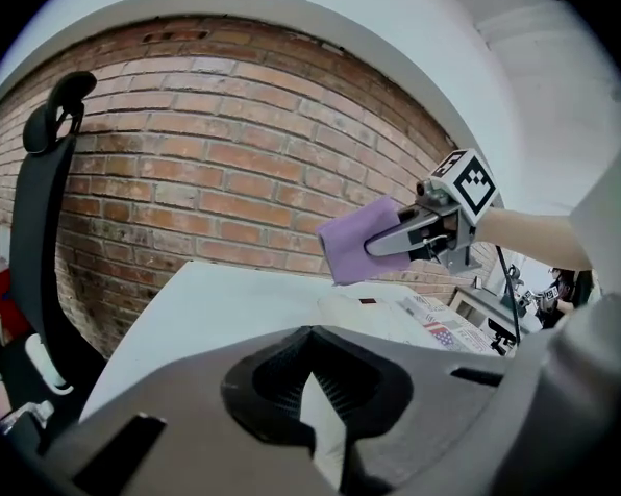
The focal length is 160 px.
What's the depth of point column 195, row 240 in this frame?
a. 0.180 m
b. 0.346 m
Answer:
b
What's the distance to point column 338, row 123 from the camera position?
a. 0.363 m
b. 0.181 m
c. 0.256 m
d. 0.128 m
Answer:
a
Looking at this photo, would you say point column 408, row 317 is nearer to the camera than point column 426, row 130?
a. Yes
b. No
Answer:
a
Need depth of point column 284, row 113 from the camera.
a. 0.684 m
b. 0.318 m
c. 1.473 m
d. 3.170 m
Answer:
b
If I'm looking through this camera, how far away is point column 311, row 284?
a. 0.845 m
b. 0.430 m
Answer:
b
Where along the depth axis is point column 207, row 325, counting from the camera?
a. 0.347 m
b. 0.201 m
Answer:
b
What is the distance between point column 426, row 130 and point column 408, row 317, measured point to point?
a. 0.682 m
b. 1.290 m
Answer:
a
